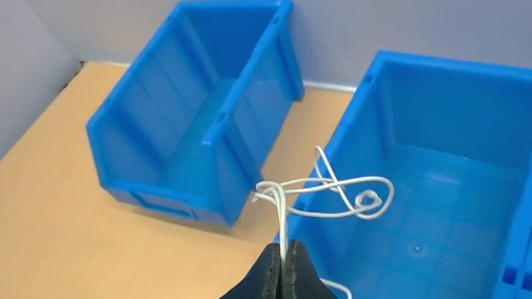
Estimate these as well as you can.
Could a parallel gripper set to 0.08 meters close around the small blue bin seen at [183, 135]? No
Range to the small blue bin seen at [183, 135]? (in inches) 20.8 inches, roughly.
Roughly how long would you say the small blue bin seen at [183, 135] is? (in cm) Best guess, 25.5 centimeters.
